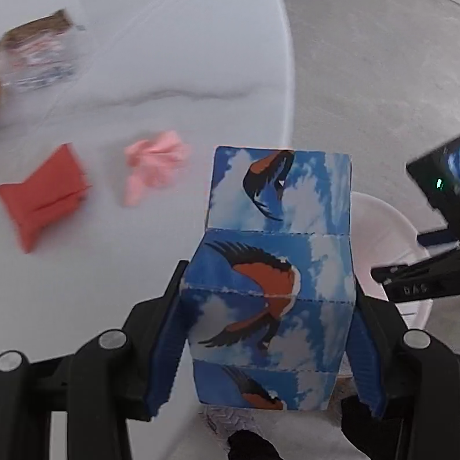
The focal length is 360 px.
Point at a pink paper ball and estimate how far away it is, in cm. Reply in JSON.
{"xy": [153, 164], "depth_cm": 23.2}
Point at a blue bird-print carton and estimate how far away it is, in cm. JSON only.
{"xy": [275, 274], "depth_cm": 10.0}
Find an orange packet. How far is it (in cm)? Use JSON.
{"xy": [43, 199], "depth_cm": 21.8}
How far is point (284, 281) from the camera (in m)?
0.098
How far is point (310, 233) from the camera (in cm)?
11.2
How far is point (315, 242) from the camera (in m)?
0.109
